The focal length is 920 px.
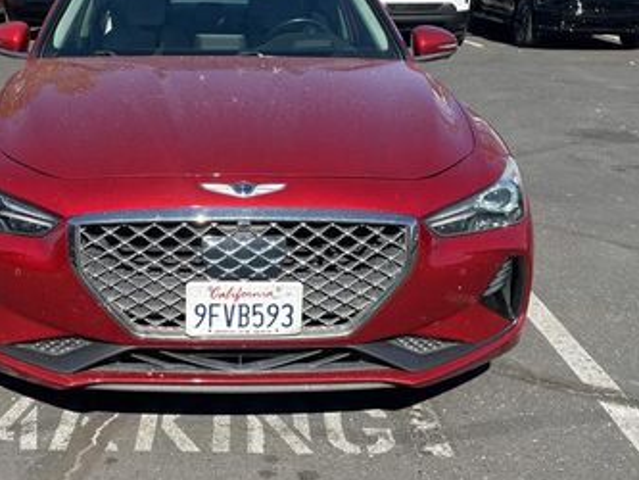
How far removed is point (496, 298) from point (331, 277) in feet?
1.99

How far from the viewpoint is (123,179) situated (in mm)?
2722

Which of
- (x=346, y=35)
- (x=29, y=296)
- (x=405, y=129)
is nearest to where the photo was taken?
(x=29, y=296)

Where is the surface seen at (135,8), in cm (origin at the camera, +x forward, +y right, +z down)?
(431, -88, -111)

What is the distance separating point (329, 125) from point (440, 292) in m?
0.71

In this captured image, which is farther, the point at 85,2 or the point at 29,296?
the point at 85,2

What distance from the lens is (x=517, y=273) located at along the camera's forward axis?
3.06m

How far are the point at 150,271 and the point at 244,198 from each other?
0.35 metres

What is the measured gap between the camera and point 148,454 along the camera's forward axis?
2.97m

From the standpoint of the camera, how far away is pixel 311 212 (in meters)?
2.70

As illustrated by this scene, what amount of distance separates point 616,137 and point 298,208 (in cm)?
631

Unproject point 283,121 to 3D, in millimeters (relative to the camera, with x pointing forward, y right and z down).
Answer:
(3155, -127, -405)

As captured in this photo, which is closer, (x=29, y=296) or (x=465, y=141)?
(x=29, y=296)

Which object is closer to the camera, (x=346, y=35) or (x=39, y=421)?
(x=39, y=421)

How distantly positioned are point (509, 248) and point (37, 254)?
1467 mm

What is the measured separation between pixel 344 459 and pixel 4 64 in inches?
435

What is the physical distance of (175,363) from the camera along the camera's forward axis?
273cm

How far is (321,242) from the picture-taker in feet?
8.94

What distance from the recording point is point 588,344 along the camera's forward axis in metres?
4.00

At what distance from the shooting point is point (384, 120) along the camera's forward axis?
327cm

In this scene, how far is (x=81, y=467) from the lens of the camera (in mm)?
2861

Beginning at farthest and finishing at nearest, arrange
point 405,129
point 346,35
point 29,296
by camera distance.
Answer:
point 346,35
point 405,129
point 29,296

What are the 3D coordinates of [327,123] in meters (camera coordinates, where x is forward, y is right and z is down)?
(3.18, 0.02, -0.40)
